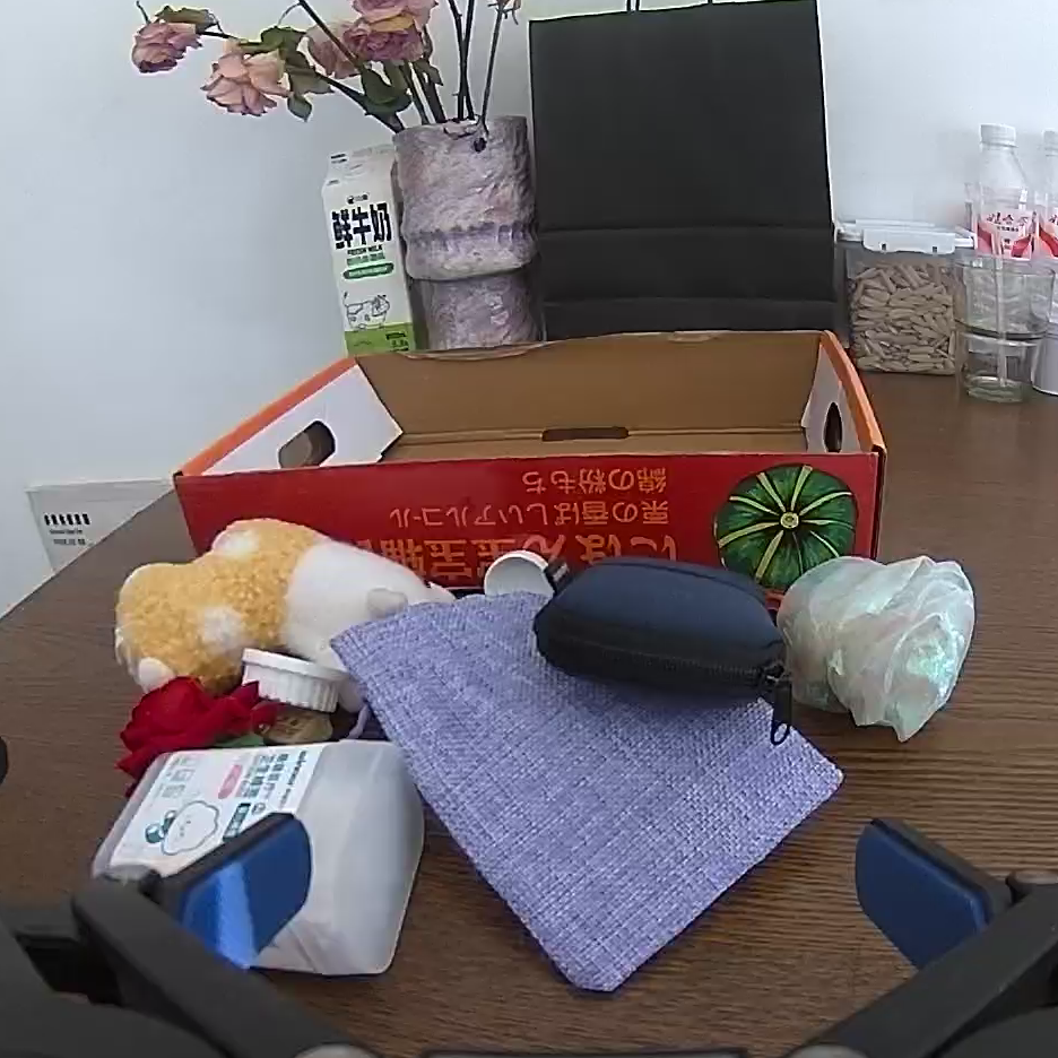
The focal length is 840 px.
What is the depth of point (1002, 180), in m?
0.60
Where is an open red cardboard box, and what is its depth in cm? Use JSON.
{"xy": [540, 497], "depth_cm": 35.1}
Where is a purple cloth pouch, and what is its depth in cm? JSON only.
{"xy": [586, 769], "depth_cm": 24.0}
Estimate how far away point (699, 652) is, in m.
0.22
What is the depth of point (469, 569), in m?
0.38
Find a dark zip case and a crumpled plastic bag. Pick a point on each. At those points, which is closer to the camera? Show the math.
Dark zip case: pixel (659, 639), depth: about 22.5 cm
Crumpled plastic bag: pixel (885, 644), depth: about 25.6 cm
Compare the depths: 22.5 < 25.6
Answer: dark zip case
